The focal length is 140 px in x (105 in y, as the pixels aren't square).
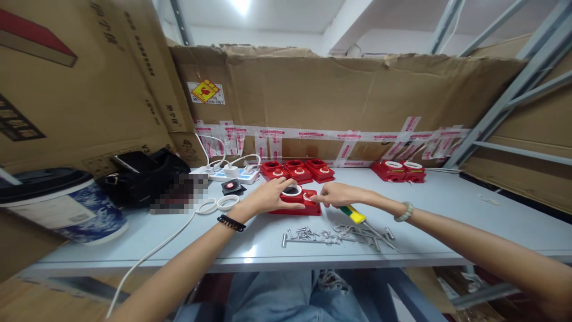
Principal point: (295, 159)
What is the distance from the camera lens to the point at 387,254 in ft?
0.853

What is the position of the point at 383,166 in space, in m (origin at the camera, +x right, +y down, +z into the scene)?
(0.328, 0.034, 0.523)

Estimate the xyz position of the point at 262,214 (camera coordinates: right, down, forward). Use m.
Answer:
(-0.076, 0.176, 0.342)

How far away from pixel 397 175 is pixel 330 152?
25.5 cm

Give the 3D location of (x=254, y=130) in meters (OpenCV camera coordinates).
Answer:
(-0.137, -0.131, 0.483)

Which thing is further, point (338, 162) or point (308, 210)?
point (338, 162)

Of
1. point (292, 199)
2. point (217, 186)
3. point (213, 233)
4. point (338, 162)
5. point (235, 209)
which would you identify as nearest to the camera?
point (213, 233)

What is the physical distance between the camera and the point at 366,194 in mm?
237

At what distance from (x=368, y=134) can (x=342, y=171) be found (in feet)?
0.689

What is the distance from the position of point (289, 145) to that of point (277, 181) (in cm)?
21.8

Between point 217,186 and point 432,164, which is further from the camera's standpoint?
point 432,164

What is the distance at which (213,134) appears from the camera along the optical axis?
50.4 centimetres

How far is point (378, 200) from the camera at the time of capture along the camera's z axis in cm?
22.8

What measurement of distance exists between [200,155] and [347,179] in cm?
56.7

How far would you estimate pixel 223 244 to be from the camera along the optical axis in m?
0.239

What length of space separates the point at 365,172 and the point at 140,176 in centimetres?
69.9

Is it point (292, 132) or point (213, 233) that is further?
point (292, 132)

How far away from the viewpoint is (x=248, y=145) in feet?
1.703

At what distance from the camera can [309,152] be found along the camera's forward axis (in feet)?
1.818

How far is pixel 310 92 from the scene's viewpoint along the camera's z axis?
405mm

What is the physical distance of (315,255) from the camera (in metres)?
0.255

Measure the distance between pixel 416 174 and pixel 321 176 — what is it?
349mm

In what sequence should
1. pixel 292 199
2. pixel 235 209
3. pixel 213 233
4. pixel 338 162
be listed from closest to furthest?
pixel 213 233 → pixel 235 209 → pixel 292 199 → pixel 338 162
